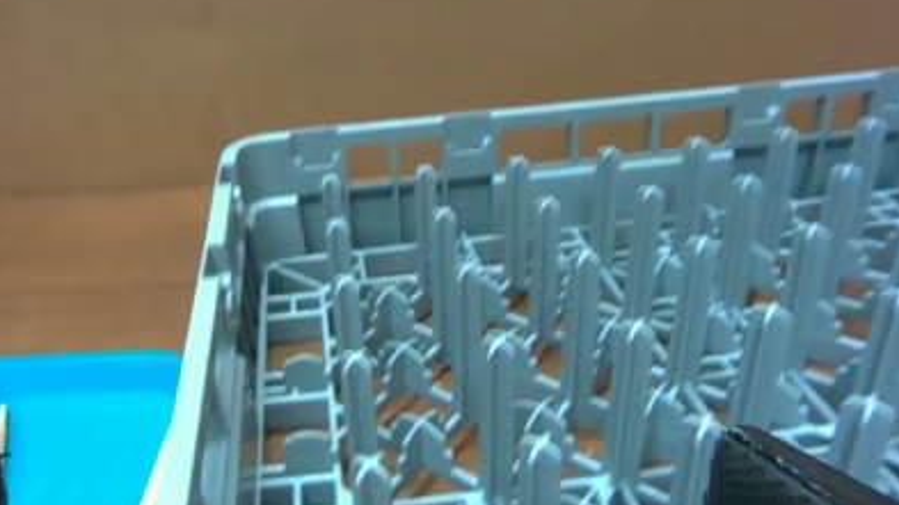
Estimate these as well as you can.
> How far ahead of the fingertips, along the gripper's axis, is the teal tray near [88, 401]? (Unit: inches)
9.5 inches
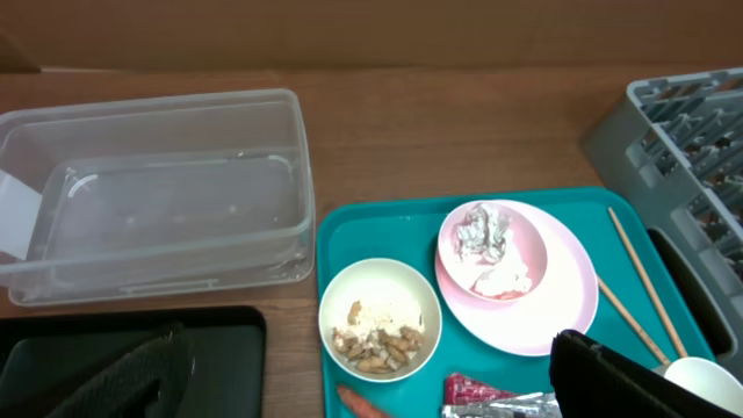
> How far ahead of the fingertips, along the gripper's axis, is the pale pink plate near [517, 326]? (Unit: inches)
9.5 inches
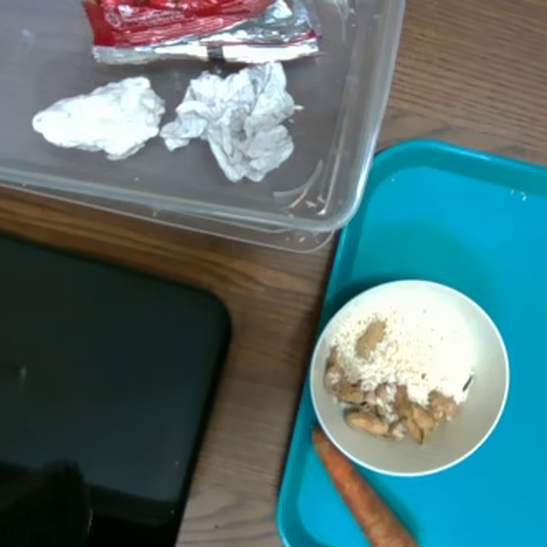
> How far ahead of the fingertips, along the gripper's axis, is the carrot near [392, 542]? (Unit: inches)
6.9 inches
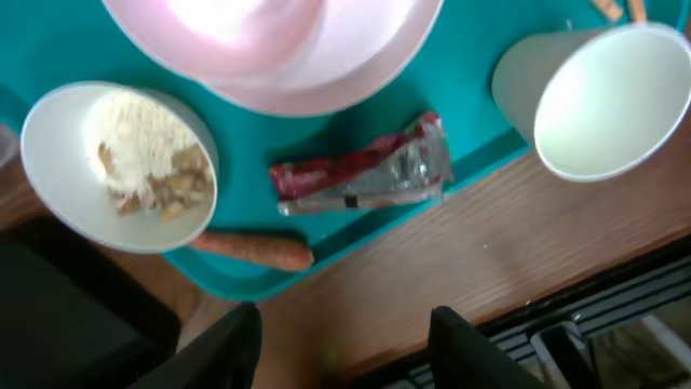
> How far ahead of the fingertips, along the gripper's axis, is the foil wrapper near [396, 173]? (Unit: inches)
5.6 inches
